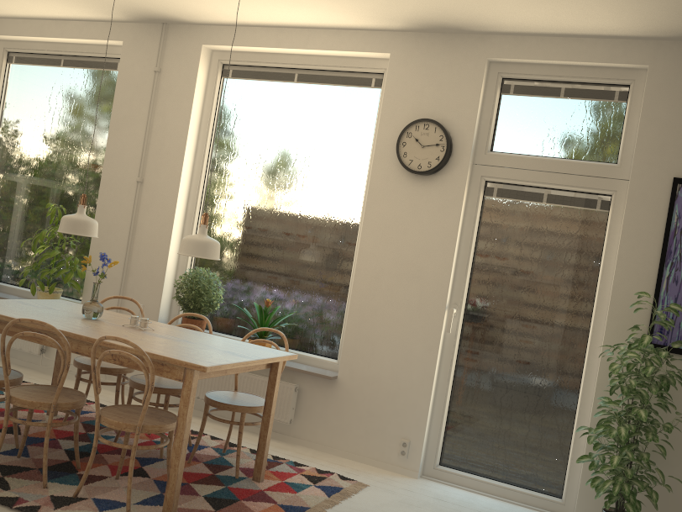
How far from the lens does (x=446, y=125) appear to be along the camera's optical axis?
4858 millimetres

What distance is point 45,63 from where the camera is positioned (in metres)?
6.60

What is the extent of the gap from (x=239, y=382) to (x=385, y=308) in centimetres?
119

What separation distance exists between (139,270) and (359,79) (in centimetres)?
224

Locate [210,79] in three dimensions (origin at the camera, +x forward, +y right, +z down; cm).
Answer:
(582, -102, -137)

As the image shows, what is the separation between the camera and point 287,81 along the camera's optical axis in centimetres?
557

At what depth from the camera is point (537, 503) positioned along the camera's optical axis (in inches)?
180

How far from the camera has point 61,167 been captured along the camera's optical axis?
21.2 feet

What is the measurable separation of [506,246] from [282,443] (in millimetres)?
2029

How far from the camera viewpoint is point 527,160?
4.71m

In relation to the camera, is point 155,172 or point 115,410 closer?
point 115,410

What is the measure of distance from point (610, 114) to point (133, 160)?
11.7ft

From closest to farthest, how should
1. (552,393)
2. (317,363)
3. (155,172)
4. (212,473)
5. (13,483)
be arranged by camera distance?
(13,483), (212,473), (552,393), (317,363), (155,172)

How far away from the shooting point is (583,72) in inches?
181

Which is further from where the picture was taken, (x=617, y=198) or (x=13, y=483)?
(x=617, y=198)

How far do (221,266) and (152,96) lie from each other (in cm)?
145

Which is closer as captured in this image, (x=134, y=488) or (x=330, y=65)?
(x=134, y=488)

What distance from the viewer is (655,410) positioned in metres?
3.93

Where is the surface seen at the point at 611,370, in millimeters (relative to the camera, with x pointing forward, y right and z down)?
(3878, 1417, 599)

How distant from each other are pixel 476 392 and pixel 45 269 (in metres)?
3.51

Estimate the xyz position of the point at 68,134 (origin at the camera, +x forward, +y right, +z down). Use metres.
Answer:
(6.44, -2.34, -1.04)

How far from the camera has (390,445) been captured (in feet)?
16.1

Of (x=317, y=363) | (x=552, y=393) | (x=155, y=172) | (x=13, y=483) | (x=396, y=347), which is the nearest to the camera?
(x=13, y=483)
